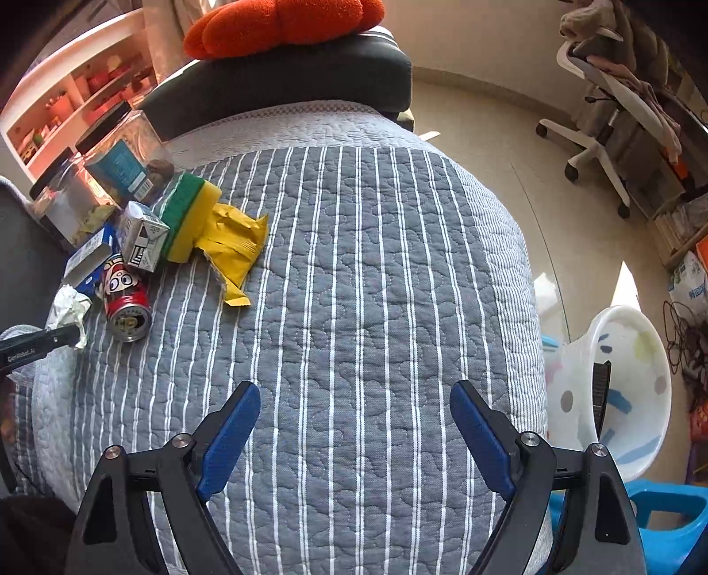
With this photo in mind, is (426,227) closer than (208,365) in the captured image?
No

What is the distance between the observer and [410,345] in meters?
0.228

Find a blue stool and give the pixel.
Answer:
(664,518)

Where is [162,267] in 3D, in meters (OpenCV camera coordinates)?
(-0.232, -0.050, 0.265)

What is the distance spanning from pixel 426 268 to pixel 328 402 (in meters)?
0.152

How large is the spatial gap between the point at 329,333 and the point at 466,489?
181 mm

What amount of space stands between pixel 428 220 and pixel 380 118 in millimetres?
243

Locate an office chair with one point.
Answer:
(632, 101)

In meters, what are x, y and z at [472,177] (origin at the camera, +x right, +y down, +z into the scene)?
(0.162, -0.183, 0.322)

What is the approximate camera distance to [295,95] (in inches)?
14.52

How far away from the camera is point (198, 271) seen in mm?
262

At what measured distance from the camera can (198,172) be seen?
0.321 metres

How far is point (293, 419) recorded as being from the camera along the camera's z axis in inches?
8.04

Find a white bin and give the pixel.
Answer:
[628, 389]

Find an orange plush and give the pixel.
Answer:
(283, 22)

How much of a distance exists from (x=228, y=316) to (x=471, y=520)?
288 mm

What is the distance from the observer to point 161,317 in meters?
0.240

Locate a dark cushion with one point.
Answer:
(283, 74)

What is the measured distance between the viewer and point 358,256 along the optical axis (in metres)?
0.263

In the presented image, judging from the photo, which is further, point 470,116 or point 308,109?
point 470,116

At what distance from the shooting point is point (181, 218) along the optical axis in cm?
22.5

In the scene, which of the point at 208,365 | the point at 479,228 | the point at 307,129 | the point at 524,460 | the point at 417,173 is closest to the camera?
the point at 524,460

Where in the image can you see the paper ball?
[68,307]
